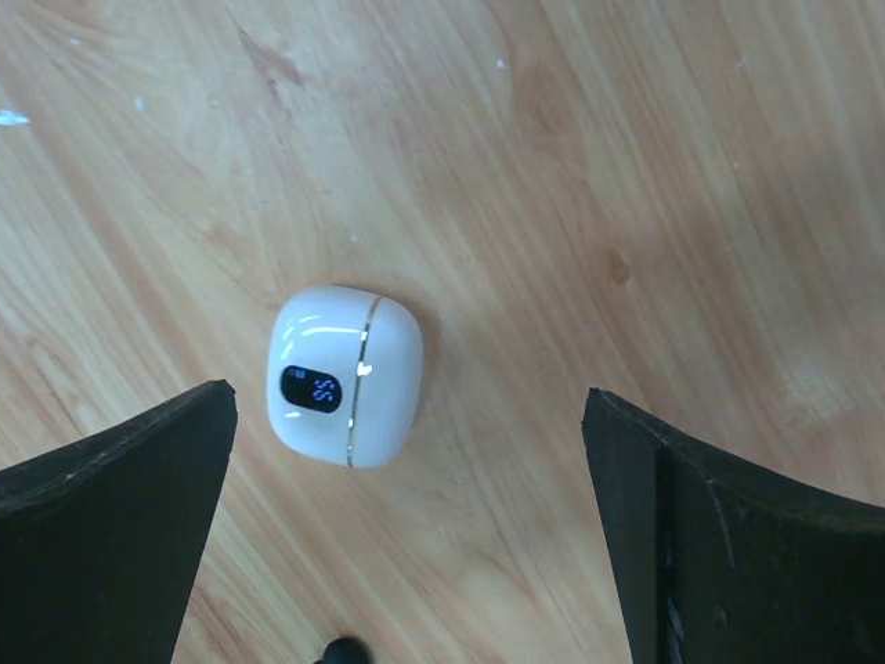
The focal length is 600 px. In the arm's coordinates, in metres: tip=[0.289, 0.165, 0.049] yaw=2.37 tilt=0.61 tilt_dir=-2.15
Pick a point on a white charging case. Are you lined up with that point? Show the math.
White charging case: at (347, 339)
Where the gripper would land, going straight down: (419, 371)
Gap right in the picture: about -0.018 m
Gap up in the picture: about 0.012 m
Picture right, in the arm's axes = (cos(yaw), sin(yaw)) = (cos(2.37), sin(2.37)) = (-0.717, 0.697)
Picture up, in the arm's axes = (-sin(yaw), cos(yaw)) = (-0.697, -0.717)
Move = gap right * picture right + gap up * picture up = -0.018 * (-0.717, 0.697) + 0.012 * (-0.697, -0.717) = (0.005, -0.021) m
New position = tip + move = (0.289, 0.165) + (0.005, -0.021) = (0.294, 0.144) m
Distance to move = sqrt(0.005^2 + (-0.021)^2) = 0.022 m
Lined up (within 0.02 m)? 0.022 >= 0.02, so no
